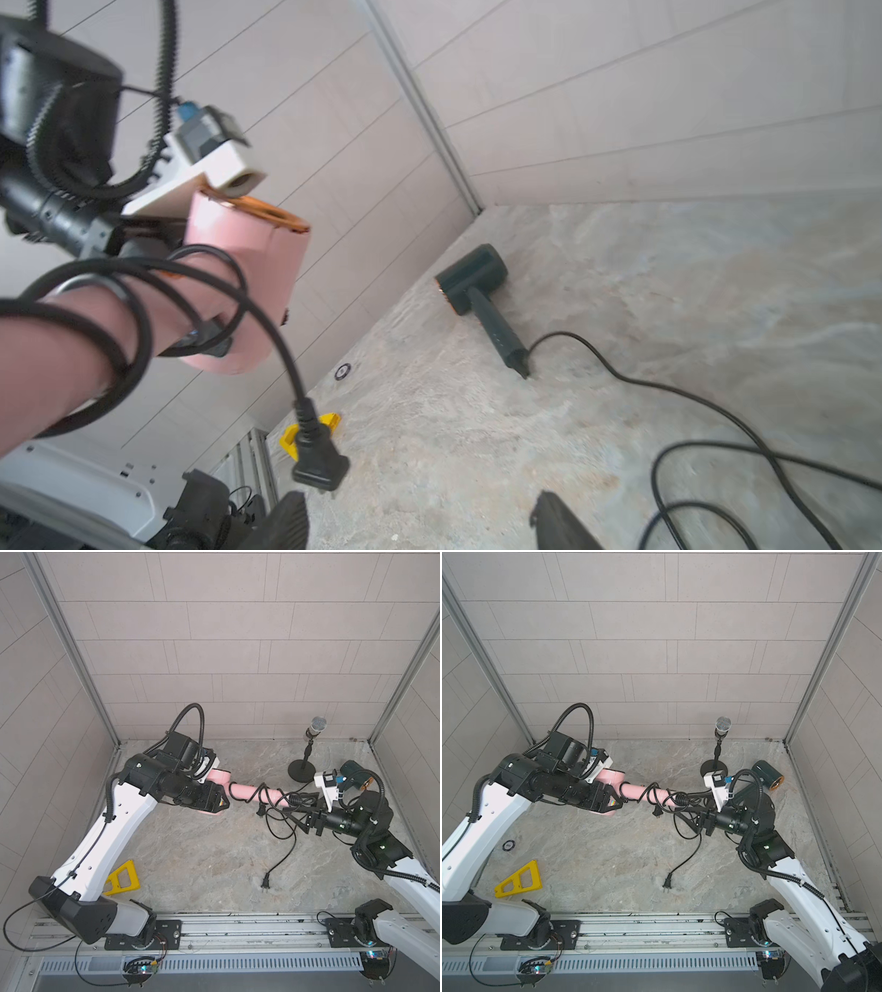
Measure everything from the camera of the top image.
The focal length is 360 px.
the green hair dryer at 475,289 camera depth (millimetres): 604
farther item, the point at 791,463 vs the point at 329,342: point at 329,342
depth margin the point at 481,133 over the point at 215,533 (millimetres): 388
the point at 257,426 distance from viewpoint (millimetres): 771
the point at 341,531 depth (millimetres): 439
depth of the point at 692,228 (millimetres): 502
